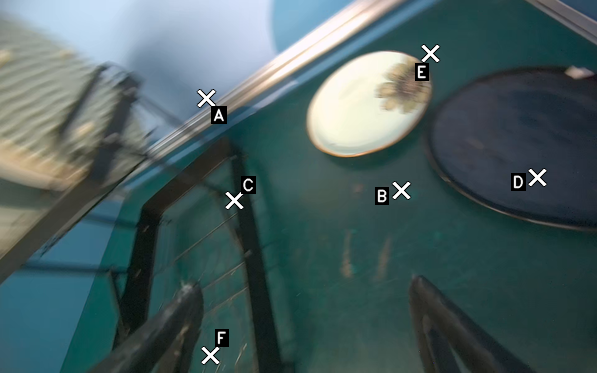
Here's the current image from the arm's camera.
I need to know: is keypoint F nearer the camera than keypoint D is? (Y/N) N
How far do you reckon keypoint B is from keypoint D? 0.122 m
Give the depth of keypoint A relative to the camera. 0.514 m
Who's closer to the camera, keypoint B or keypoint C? Keypoint B
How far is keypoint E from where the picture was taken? 0.338 m
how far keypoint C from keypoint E 0.386 m
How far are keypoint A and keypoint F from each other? 0.482 m
